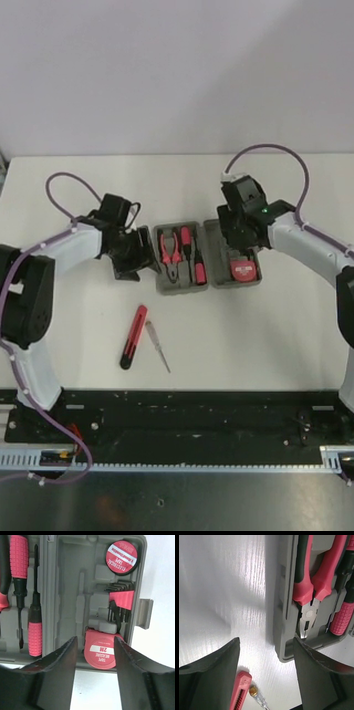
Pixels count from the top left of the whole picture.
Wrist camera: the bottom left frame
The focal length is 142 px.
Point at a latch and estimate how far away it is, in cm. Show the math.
Location: (144, 613)
Edges: (142, 627), (146, 598)
Span in the image = sqrt((146 - 142)^2 + (627 - 598)^2) = 29 px
Actual span: about 4.0 cm
Depth = focal length * actual span / span in the image = 142 * 4.0 / 29 = 19.6 cm
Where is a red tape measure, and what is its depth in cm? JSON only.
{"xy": [101, 653], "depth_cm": 21.8}
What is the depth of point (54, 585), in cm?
20.1
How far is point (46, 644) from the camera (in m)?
0.221
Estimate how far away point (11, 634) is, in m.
0.220
